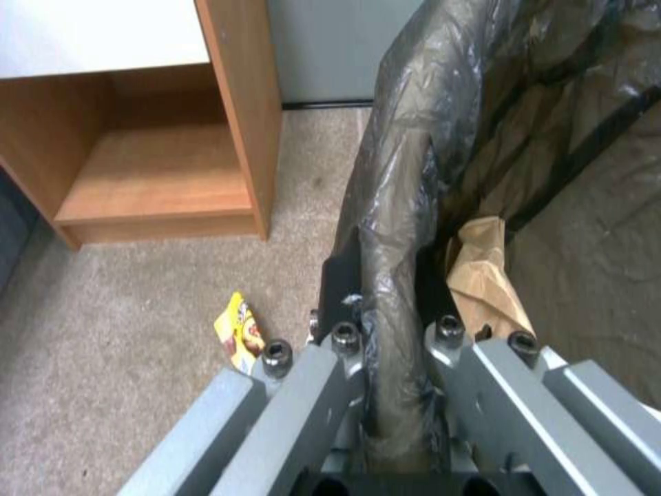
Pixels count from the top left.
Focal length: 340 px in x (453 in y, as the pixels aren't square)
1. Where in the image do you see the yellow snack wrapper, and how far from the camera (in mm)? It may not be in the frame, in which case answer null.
[240, 331], 519 mm
